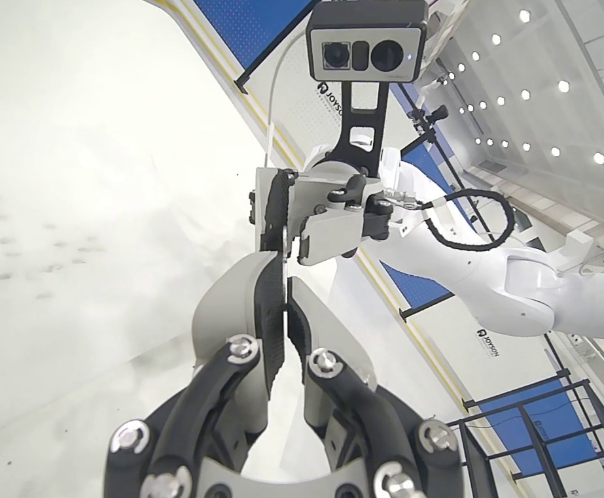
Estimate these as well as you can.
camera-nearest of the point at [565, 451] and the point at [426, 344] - The point at [565, 451]
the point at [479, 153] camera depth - 19.9 feet
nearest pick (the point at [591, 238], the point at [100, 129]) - The point at [100, 129]
